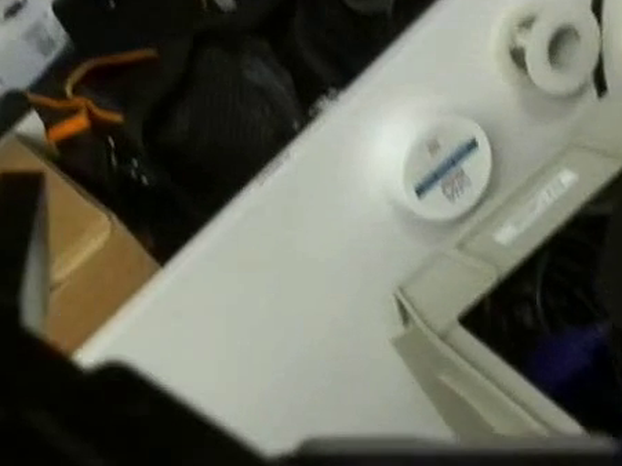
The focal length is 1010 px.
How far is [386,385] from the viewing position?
2.402ft

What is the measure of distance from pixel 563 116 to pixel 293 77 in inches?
8.44

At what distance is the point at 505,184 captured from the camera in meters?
0.750

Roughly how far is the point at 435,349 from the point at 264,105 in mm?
245

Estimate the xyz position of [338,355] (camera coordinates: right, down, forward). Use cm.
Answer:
(1.7, 8.3, 70.8)

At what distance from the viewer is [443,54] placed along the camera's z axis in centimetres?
70.3

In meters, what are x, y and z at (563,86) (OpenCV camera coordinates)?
(0.174, -0.104, 0.743)

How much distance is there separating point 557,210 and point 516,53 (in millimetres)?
113

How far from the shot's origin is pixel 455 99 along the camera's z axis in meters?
0.714

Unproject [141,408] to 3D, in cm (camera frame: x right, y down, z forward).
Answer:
(-1.6, 1.6, 9.4)

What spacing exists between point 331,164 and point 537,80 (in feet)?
0.528

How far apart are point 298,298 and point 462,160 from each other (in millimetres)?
153

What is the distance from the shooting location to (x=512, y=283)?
0.726 meters

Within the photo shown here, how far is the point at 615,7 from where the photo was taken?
0.759 m

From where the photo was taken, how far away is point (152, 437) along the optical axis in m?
0.089

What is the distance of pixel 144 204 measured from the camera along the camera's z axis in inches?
31.89

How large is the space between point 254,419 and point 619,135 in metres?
0.317

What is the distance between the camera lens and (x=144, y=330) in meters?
0.637
